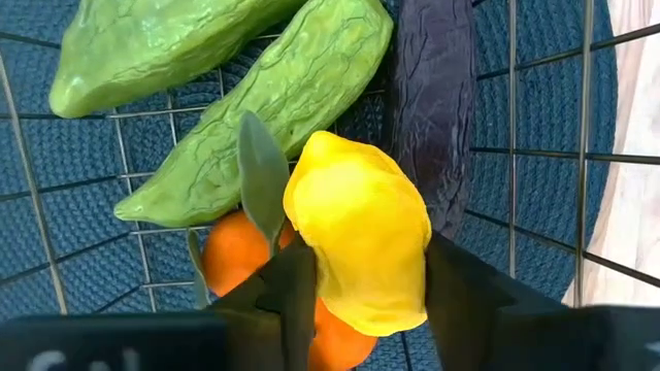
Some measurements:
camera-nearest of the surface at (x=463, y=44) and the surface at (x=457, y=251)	The surface at (x=457, y=251)
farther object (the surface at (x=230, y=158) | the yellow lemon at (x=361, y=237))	The surface at (x=230, y=158)
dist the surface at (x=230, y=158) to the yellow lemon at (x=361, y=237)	58 mm
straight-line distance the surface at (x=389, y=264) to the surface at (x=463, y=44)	82 mm
